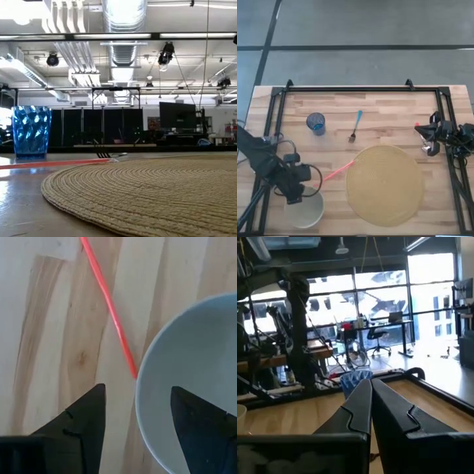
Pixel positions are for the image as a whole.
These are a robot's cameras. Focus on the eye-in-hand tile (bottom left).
Distance, please: fingertips to the red straw located at (110, 309).
Answer: Around 5.3 inches
